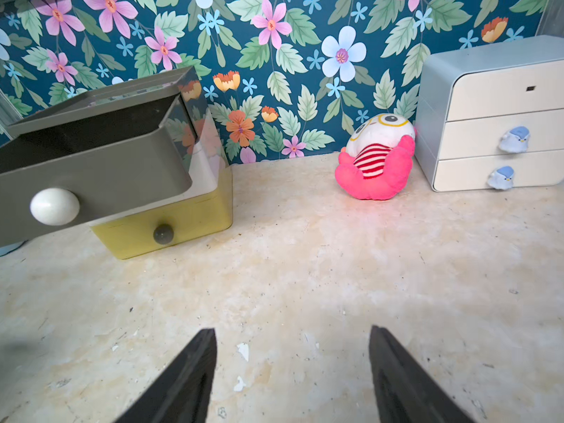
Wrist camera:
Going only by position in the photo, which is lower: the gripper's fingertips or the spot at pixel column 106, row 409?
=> the spot at pixel column 106, row 409
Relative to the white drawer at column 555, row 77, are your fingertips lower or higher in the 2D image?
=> lower
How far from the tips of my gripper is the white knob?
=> 8.5 inches
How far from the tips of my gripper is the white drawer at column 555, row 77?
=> 15.9 inches
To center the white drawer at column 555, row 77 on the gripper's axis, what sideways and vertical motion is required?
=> right: 12.1 inches / up: 3.6 inches
